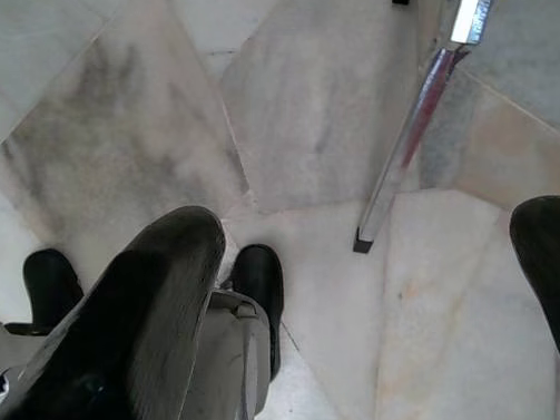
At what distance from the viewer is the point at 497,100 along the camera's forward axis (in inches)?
23.80

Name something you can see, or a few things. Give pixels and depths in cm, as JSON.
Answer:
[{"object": "rack leg", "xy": [411, 140], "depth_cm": 49.6}]

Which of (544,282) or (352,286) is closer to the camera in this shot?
(544,282)

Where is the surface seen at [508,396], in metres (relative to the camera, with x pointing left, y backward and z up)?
(-0.330, -0.637, -0.269)

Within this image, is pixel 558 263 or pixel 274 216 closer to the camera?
pixel 558 263

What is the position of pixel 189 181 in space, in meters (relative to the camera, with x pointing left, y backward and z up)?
(0.128, -0.642, 0.042)

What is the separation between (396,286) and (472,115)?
0.860 feet

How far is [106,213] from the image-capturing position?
65.3cm

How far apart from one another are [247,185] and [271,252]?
0.100 m

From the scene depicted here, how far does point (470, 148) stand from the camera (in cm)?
61.2

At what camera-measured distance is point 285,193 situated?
0.634 m

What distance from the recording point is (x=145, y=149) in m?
0.642

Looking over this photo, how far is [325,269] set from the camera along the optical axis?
63.7 centimetres

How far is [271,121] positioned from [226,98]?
0.071m

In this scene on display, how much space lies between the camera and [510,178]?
61.3cm

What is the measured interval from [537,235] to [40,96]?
2.301ft

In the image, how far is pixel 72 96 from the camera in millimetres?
643
